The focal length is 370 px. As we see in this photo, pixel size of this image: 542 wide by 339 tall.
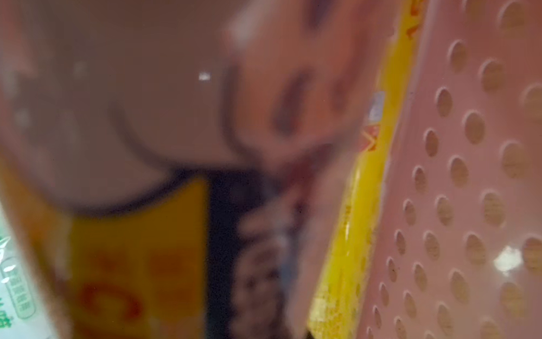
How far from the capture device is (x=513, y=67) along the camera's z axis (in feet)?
0.33

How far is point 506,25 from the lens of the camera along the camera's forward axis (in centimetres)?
10.0

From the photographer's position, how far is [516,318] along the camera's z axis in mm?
113

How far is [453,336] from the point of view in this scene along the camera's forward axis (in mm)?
138

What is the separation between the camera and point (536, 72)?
94 mm

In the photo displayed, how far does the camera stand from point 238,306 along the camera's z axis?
2.58 inches

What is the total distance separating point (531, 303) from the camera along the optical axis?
108 mm

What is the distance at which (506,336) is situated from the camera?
0.12 m
